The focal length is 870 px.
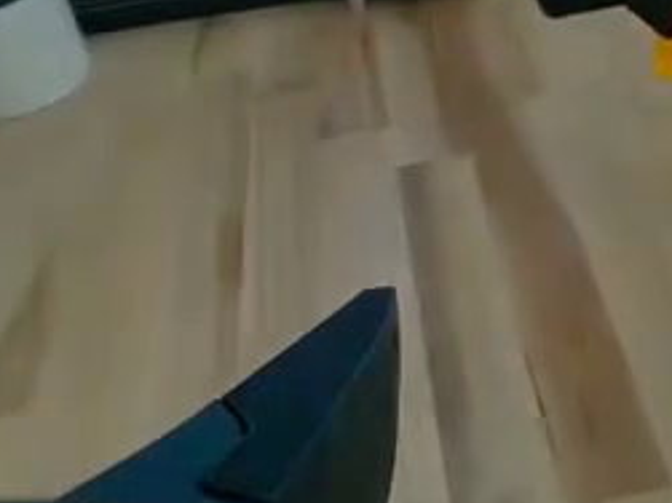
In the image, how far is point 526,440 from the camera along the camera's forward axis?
14.02 inches

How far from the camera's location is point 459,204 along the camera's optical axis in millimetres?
466

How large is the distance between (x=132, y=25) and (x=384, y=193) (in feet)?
0.962

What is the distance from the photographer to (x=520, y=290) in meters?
0.415

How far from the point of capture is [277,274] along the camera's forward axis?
455mm

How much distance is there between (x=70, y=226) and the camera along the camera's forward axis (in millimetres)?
512

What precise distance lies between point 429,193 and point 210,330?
137mm

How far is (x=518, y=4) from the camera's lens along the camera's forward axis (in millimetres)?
607

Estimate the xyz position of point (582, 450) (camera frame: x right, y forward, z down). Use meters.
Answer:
(0.100, 0.347, 0.081)

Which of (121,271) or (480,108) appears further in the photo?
(480,108)

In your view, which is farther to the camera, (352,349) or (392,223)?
(392,223)

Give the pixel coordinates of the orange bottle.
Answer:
(667, 49)

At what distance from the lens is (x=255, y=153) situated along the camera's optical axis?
1.747 feet

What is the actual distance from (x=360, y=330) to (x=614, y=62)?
19.46 inches

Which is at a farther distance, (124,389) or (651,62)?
(651,62)

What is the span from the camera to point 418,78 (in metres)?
0.560

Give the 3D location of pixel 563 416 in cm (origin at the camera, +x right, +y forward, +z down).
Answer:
(9.6, 36.1, 6.9)

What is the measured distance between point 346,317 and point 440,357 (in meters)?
0.304
